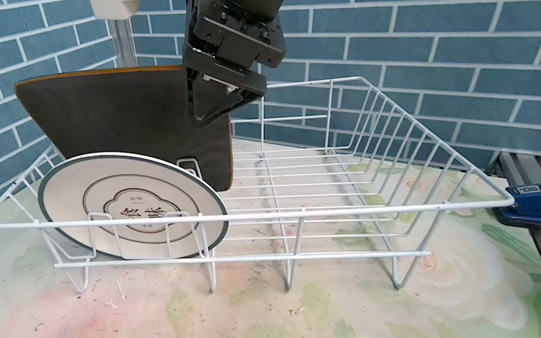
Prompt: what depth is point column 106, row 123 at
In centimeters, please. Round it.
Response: I'd say 29 cm.

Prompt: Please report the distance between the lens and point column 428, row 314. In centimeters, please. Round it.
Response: I'd estimate 34 cm.

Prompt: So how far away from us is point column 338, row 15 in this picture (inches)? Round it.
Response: That's 22 in.

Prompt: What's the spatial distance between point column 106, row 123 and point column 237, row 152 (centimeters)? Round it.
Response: The distance is about 31 cm.

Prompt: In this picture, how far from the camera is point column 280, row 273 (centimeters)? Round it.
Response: Roughly 36 cm from the viewpoint.

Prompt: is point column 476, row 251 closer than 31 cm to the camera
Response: no

